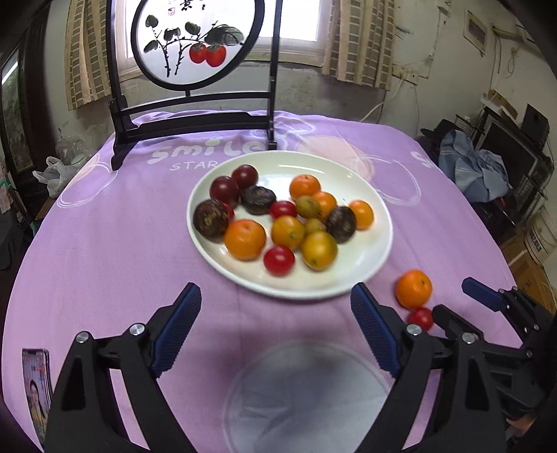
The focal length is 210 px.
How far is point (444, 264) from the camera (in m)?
0.239
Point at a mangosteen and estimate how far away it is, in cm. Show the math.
Location: (211, 218)
Edge pixels: (203, 236), (220, 200)
Size in pixels = √((220 − 203)² + (236 − 200)²) = 40 px
Physical size ≈ 4.2 cm
Distance = focal length × physical size ÷ size in pixels = 210 × 4.2 ÷ 40 = 22.1 cm
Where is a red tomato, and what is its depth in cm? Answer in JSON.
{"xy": [420, 318], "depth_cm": 17.2}
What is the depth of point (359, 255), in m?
0.238
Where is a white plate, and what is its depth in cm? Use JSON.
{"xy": [369, 265], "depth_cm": 21.0}
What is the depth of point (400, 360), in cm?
5.8
